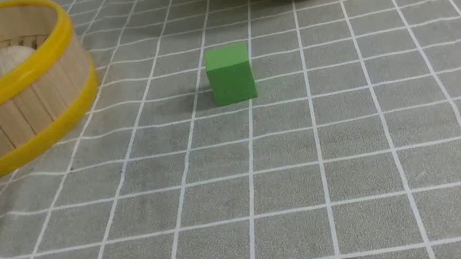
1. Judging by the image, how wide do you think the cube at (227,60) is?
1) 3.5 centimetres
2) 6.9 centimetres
1)
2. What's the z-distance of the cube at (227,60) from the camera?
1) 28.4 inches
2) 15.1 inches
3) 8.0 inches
2)
